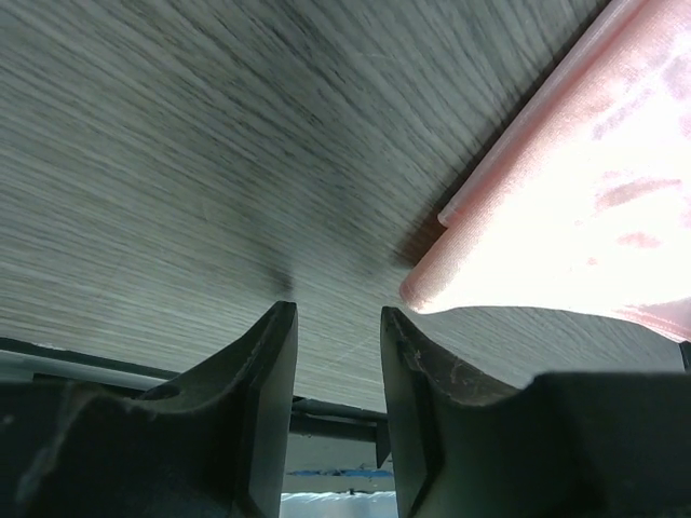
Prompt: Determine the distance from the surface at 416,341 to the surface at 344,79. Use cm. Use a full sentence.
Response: The distance of the surface at 416,341 from the surface at 344,79 is about 6.4 cm.

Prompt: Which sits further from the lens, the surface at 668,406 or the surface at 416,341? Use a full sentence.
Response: Between the surface at 416,341 and the surface at 668,406, the more distant from the lens is the surface at 416,341.

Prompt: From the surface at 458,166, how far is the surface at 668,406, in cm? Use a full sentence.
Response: A straight line from the surface at 458,166 to the surface at 668,406 would be 10.0 cm long.

